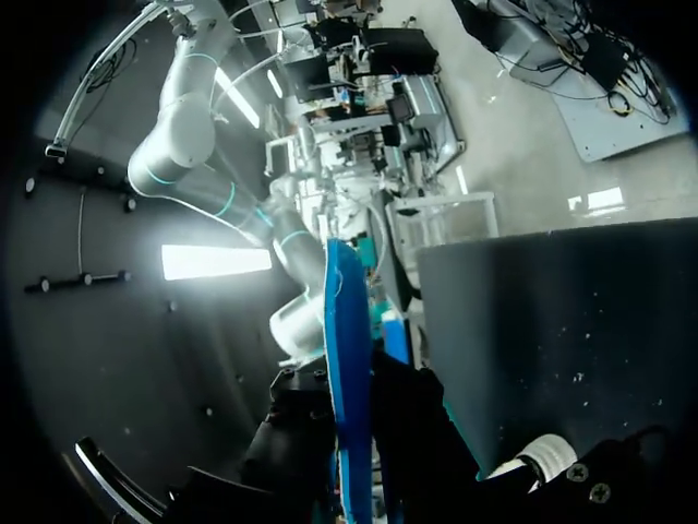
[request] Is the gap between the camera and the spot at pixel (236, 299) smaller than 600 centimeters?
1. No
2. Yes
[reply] 2.
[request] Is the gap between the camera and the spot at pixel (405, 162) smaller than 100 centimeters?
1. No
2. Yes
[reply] 1.
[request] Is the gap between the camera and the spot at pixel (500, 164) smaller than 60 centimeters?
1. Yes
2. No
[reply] 2.
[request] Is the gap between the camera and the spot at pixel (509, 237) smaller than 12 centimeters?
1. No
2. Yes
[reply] 1.
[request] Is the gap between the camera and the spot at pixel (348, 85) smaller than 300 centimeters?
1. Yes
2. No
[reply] 1.
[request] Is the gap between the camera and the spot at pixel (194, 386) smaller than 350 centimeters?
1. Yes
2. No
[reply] 1.
